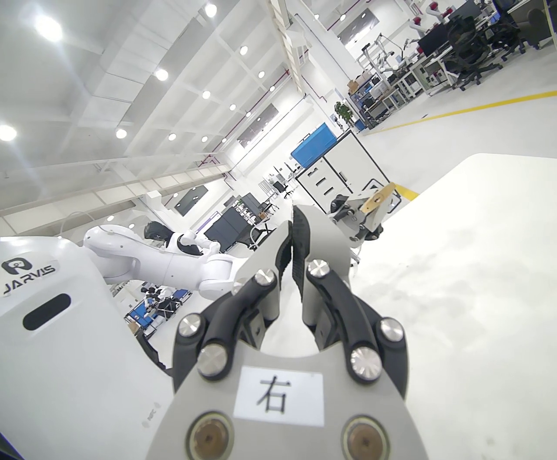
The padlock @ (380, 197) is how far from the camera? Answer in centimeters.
approximately 24.8 cm
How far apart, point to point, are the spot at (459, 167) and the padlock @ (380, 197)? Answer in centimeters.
approximately 48.6 cm
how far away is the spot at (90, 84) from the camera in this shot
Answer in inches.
approximately 107.1 in
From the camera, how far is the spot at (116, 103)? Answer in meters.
approximately 3.148 m
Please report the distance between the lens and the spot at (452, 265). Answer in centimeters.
approximately 35.5 cm
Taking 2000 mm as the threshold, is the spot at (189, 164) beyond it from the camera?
yes
